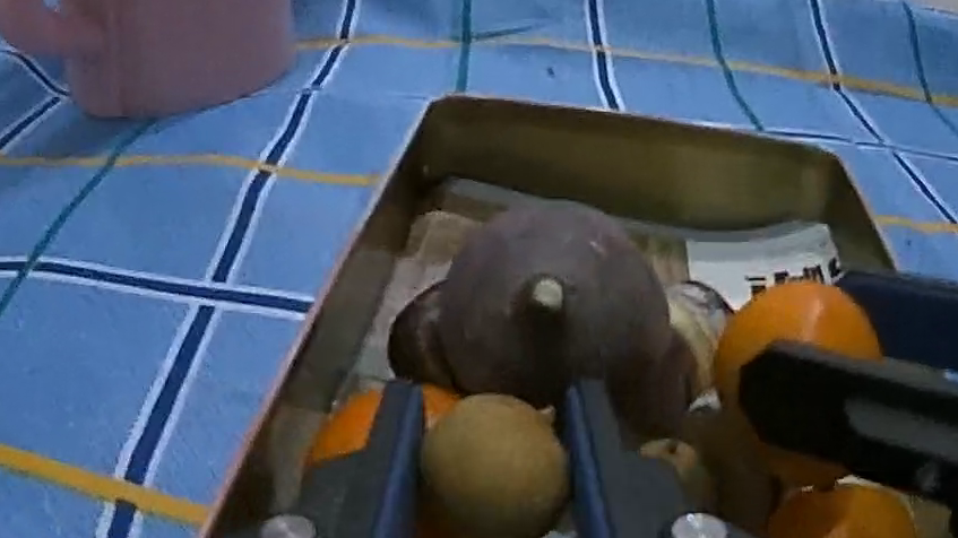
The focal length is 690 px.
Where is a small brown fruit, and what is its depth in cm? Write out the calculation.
Position in the image: (491, 462)
Edge pixels: (431, 507), (557, 438)
Apparent size = sqrt((557 - 431)^2 + (507 - 438)^2) = 144 px
True size ≈ 2.3 cm
Distance from the camera = focal length * true size / apparent size = 690 * 2.3 / 144 = 11.0 cm
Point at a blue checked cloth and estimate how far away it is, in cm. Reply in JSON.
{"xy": [146, 268], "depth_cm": 21.7}
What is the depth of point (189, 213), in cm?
24.6
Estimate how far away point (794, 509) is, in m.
0.13
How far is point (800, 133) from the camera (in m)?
0.34
